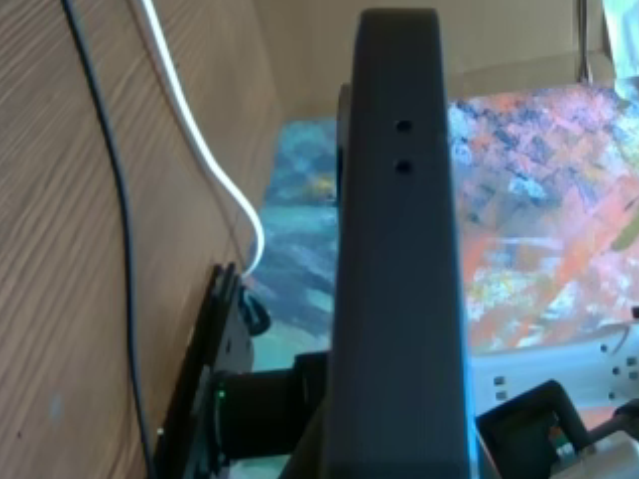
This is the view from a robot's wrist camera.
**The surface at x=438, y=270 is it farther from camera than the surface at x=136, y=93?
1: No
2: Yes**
1: No

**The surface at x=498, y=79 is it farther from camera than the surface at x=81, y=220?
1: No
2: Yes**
2: Yes

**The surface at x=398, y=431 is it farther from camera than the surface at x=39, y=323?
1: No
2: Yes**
1: No

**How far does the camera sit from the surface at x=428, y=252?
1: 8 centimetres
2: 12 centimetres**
1: 8 centimetres

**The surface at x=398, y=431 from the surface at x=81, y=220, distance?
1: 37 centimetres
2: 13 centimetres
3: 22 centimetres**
1: 37 centimetres

